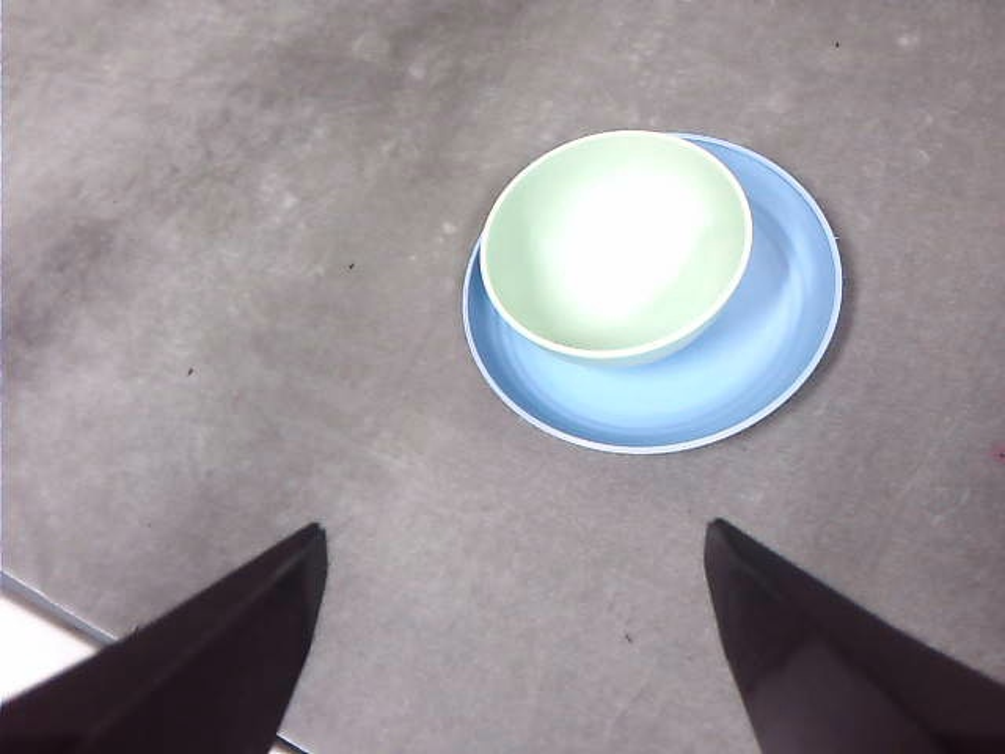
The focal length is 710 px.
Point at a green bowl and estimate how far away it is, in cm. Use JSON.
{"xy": [616, 242], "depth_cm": 42.3}
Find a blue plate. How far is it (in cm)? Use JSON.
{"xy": [778, 354], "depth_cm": 36.8}
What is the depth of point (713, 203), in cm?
37.2
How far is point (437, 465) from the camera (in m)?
0.390
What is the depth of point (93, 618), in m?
0.395
